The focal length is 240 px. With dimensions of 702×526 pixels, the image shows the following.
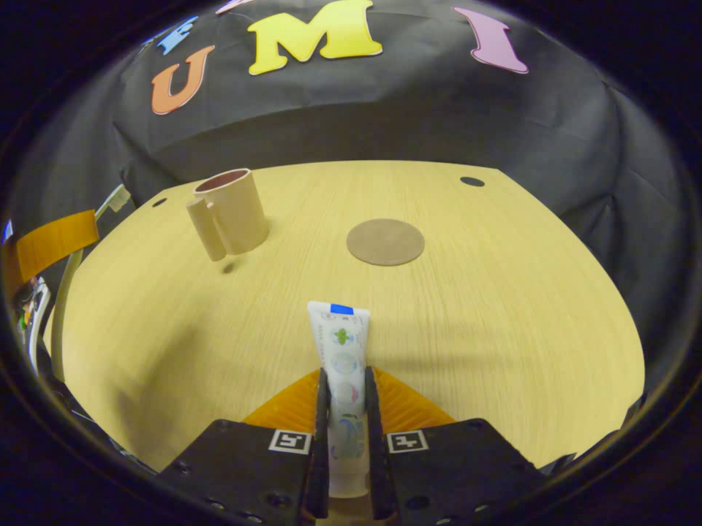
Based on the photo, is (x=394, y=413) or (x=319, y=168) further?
(x=319, y=168)

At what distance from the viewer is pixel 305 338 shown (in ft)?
0.614

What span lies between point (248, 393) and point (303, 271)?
15.2 centimetres

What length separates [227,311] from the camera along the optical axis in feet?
0.692

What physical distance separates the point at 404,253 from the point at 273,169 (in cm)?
47.5

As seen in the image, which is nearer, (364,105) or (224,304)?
(224,304)

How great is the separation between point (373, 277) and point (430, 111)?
494 millimetres

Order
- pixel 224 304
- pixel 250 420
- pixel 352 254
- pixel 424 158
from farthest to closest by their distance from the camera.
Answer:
1. pixel 424 158
2. pixel 352 254
3. pixel 224 304
4. pixel 250 420

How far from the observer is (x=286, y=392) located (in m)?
0.108

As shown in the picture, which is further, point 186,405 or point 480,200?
point 480,200

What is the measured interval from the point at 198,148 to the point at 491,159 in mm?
823

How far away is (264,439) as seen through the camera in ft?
0.197

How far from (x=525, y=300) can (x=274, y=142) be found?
64.0 centimetres

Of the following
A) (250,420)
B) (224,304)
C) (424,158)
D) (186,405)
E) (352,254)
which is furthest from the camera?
(424,158)

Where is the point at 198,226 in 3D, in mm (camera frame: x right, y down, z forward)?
(-162, -46, 209)

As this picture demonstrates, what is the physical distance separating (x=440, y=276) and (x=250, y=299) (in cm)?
20.0

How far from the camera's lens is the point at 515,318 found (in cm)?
18.5

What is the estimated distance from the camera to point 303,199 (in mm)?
394

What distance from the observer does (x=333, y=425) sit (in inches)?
4.04

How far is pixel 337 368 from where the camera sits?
13.1 cm

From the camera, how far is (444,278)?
0.232 m

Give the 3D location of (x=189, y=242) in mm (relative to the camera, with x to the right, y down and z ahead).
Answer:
(-265, -41, 319)

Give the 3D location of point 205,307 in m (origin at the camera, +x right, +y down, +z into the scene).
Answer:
(-0.157, 0.053, 0.215)
